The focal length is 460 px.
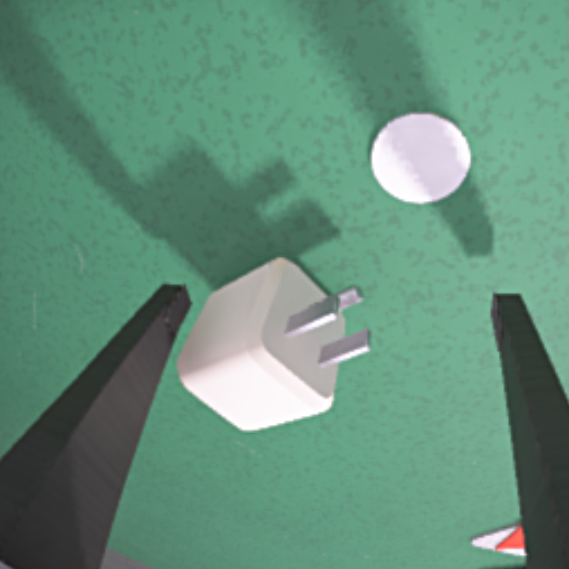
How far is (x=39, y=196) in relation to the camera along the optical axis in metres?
0.149

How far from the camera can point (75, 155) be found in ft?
0.434

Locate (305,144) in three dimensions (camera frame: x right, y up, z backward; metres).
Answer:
(0.005, 0.034, -0.108)

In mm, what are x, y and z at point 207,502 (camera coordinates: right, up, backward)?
(-60, -152, -301)

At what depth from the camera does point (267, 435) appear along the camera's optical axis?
20.8cm

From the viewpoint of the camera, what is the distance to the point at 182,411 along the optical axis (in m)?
0.213

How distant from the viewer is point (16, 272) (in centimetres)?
18.4

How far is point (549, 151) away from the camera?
0.092m

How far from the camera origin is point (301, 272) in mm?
131

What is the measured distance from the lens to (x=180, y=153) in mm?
120
